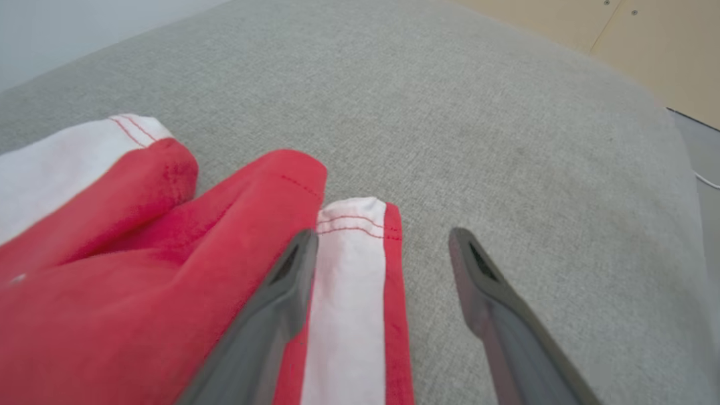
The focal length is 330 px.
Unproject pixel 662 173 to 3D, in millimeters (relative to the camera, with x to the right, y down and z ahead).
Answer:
(226, -21, 231)

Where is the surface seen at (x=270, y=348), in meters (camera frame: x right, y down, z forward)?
(-0.019, 0.030, 0.071)

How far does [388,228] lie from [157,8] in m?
0.486

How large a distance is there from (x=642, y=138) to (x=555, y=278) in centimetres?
19.4

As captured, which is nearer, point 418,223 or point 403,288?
point 403,288

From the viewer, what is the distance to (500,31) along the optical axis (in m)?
0.347

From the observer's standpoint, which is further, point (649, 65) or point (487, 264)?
point (649, 65)

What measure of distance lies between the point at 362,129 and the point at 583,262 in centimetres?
13.4

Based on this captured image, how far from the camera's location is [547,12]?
3.122 ft

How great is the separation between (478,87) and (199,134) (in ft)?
0.629

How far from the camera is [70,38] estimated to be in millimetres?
363

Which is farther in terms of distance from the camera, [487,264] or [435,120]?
[435,120]

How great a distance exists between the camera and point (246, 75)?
8.51 inches

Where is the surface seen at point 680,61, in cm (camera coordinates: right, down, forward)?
(90.8, -39.7, 84.5)

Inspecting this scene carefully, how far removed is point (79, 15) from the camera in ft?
1.179

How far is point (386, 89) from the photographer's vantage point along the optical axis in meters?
0.221

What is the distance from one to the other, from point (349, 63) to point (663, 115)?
1.017 feet

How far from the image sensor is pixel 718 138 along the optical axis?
874 mm

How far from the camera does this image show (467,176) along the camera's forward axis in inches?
6.96

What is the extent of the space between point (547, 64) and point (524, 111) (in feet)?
0.371

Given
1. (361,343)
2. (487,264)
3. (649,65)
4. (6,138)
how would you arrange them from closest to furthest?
1. (487,264)
2. (361,343)
3. (6,138)
4. (649,65)

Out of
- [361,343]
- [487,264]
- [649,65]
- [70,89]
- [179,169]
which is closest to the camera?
[487,264]

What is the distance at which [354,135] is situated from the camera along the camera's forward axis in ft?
0.607
